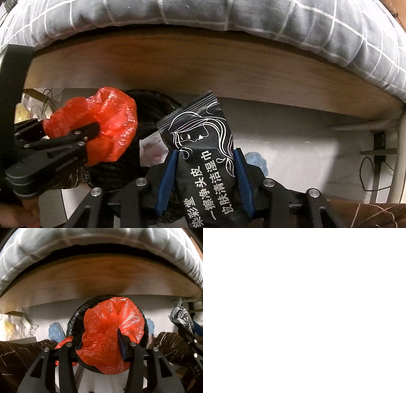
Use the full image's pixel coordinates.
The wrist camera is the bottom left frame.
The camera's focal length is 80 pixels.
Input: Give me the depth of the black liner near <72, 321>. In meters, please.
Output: approximately 0.235 meters
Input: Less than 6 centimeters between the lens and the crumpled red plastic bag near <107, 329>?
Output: no
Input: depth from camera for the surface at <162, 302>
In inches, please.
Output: approximately 20.6 inches
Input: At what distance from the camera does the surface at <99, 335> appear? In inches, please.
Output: approximately 3.8 inches
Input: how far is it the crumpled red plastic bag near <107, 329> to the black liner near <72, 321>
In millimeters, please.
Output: approximately 166 millimeters
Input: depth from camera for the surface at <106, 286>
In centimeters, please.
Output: approximately 18.2 centimeters
